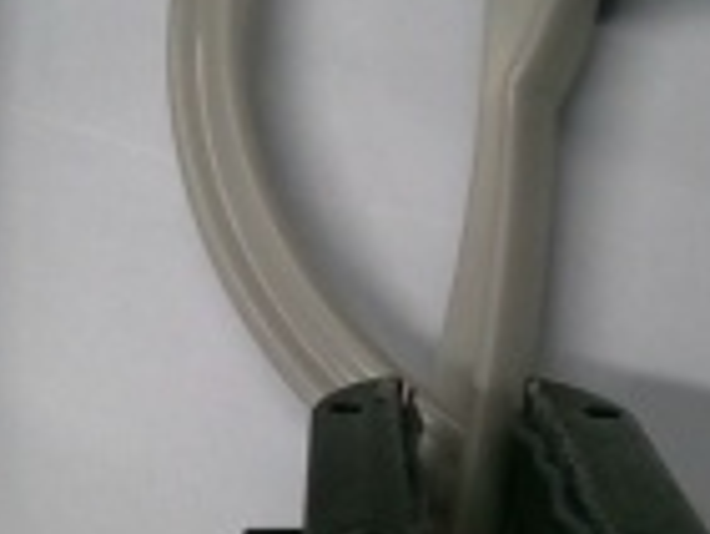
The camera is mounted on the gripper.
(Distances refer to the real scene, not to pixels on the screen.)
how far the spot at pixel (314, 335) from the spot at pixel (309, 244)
1.3 cm
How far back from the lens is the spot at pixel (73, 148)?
15.3 cm
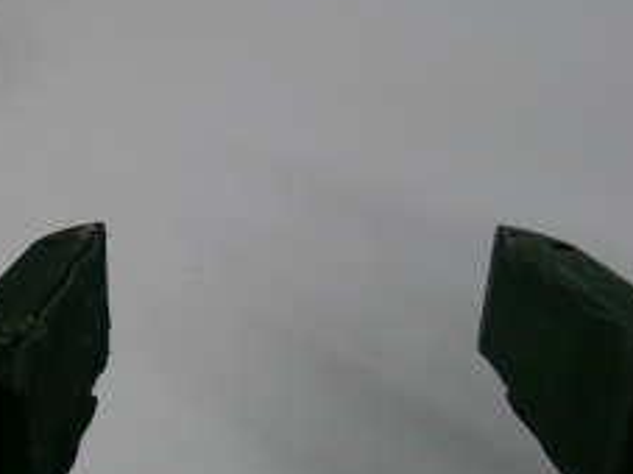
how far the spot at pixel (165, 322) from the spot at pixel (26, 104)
17.0 cm
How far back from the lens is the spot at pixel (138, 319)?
22.1 cm
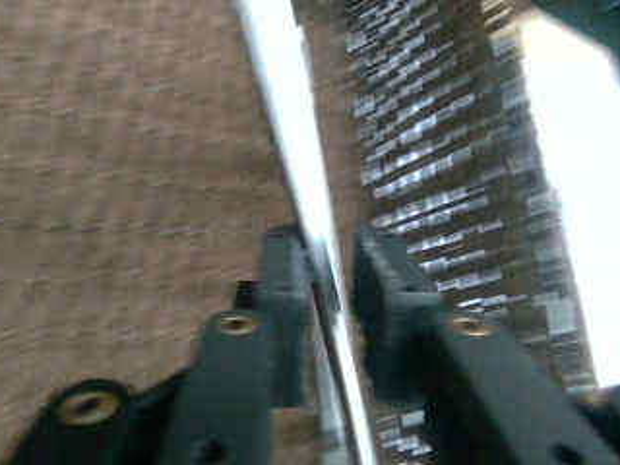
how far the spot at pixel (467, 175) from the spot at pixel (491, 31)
7.0 cm
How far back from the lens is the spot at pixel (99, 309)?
17.8 cm
